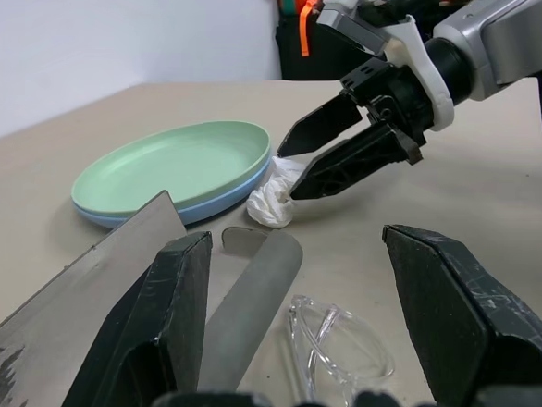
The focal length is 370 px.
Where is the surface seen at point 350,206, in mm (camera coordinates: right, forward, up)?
(60, 283, -3)

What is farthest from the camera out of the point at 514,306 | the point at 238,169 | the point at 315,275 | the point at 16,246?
the point at 238,169

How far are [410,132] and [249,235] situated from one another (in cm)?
11.8

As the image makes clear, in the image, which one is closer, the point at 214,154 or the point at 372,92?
the point at 372,92

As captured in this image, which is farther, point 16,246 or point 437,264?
point 16,246

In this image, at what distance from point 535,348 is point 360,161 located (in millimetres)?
172

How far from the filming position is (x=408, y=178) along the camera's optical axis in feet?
1.014

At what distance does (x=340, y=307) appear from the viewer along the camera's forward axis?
204mm

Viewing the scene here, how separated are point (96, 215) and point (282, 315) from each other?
6.99 inches

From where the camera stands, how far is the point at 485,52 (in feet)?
0.724

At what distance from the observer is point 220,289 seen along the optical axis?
22.3cm

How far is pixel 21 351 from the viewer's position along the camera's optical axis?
6.13 inches

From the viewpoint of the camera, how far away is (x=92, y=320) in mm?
191

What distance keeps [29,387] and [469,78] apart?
0.950 ft

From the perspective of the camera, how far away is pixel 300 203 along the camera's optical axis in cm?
29.4

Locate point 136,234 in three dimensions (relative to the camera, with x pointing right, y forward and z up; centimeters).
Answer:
(-8.0, 21.6, -1.9)

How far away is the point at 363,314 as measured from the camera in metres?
0.198

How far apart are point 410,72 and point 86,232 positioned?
0.880ft

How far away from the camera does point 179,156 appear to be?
15.65 inches

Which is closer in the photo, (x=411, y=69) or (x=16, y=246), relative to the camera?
(x=411, y=69)

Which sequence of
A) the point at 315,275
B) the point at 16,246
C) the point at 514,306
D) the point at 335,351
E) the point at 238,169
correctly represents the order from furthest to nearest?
the point at 238,169
the point at 16,246
the point at 315,275
the point at 335,351
the point at 514,306

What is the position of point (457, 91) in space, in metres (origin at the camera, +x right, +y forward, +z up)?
(0.116, 0.229, 0.070)

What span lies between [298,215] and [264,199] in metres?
0.028
